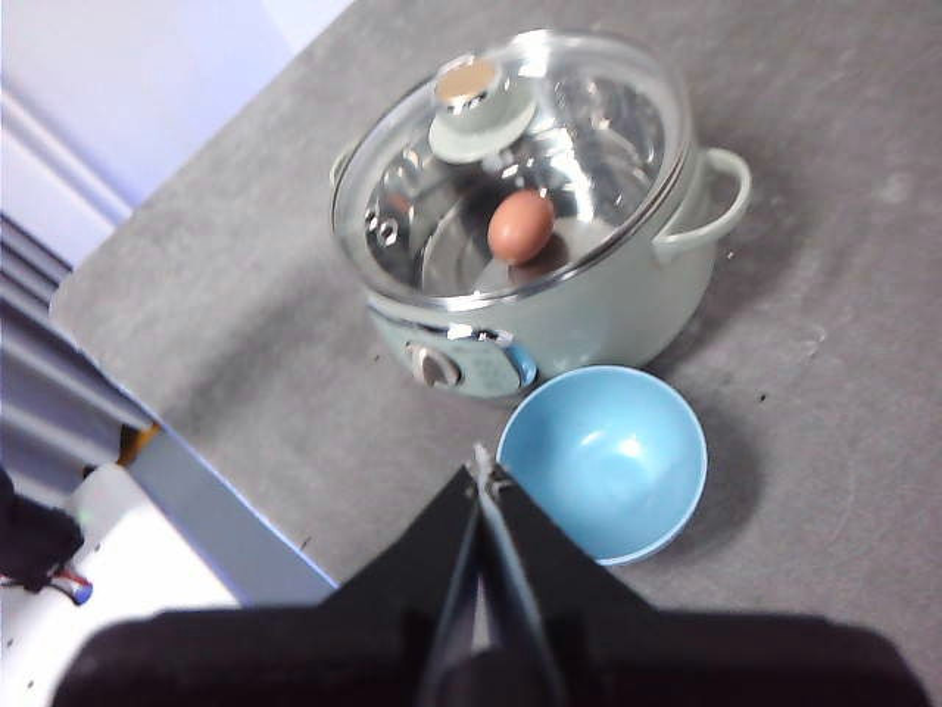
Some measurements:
How much more must the gripper move forward for its fingers to be level with the egg? Report lengths in centimetres.
=> 34.0 cm
How much more must the gripper move forward for its fingers to be level with the lid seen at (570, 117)? Report lengths in centimetres.
=> 36.9 cm
What translation, sideways and vertical only, points the jaws at the lid? Report lengths in centimetres.
=> right by 6.1 cm / up by 5.7 cm
In which lateral direction, left or right, does the egg sit relative to the gripper?
=> right
